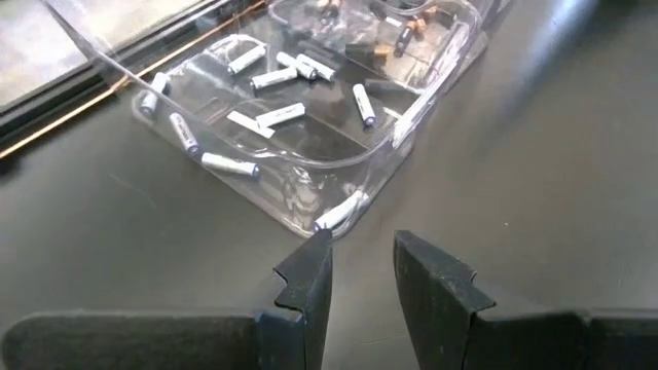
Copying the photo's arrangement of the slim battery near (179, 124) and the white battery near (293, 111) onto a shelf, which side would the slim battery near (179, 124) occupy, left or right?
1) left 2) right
1)
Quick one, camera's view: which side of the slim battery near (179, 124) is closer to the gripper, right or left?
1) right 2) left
1)
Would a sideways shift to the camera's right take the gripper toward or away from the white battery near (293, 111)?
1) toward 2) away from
2)
